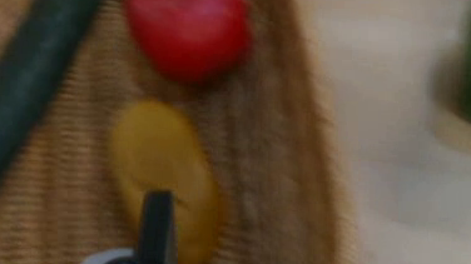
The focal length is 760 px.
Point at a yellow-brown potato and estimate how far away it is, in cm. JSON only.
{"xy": [154, 144], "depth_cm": 38.8}
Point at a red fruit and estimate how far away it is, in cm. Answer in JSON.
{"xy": [186, 6], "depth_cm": 40.7}
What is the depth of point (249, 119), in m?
0.431
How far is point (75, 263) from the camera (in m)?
0.407
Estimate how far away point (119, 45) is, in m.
0.479
